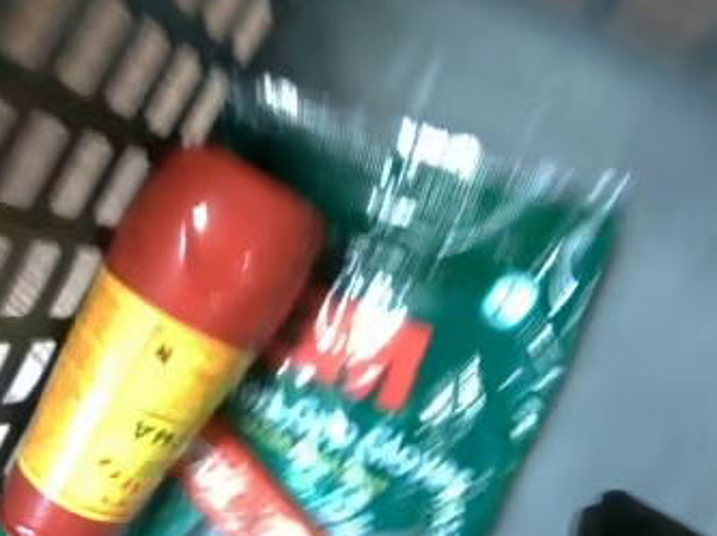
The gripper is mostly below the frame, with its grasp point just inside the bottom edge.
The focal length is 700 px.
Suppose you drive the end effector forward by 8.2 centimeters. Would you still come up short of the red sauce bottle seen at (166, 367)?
Yes
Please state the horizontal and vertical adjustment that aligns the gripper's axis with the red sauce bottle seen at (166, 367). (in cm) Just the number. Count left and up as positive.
3.6, -4.7
